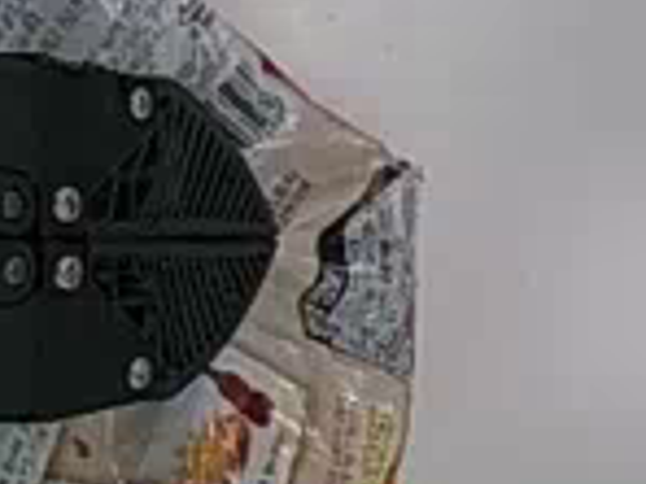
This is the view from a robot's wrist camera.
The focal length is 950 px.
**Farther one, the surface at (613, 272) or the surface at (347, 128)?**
The farther one is the surface at (613, 272).

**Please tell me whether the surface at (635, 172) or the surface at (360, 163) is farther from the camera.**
The farther one is the surface at (635, 172).

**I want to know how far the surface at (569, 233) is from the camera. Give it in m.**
0.373 m or so.

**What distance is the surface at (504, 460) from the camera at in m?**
0.339 m from the camera.

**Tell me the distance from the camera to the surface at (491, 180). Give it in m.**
0.334 m.

